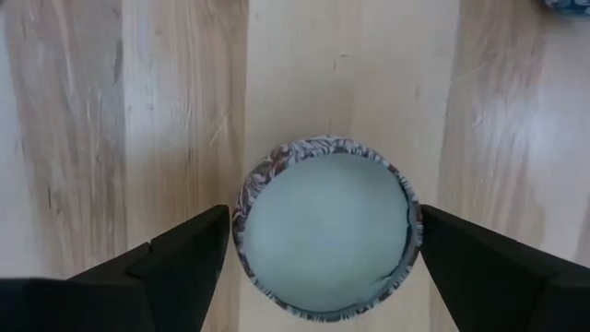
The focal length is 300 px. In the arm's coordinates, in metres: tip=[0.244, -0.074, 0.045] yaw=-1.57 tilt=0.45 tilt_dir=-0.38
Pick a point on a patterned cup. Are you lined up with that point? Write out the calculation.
Patterned cup: at (357, 261)
Spot straight below the gripper: (324, 220)
Gap right in the image ≈ 0.007 m
Gap up in the image ≈ -0.012 m
Image right, in the arm's axes = (cos(yaw), sin(yaw)) = (cos(-1.57), sin(-1.57)) = (0.001, -1.000)
Image up, in the arm's axes = (-sin(yaw), cos(yaw)) = (1.000, 0.001)
Move = gap right × image right + gap up × image up = 0.007 × (0.001, -1.000) + (-0.012) × (1.000, 0.001) = (-0.012, -0.007) m
Goal = tip + move = (0.244, -0.074) + (-0.012, -0.007) = (0.232, -0.081) m
Length of the move = √((-0.012)² + (-0.007)²) = 0.014 m
Lined up (within 0.02 m)? 0.014 < 0.02, so yes
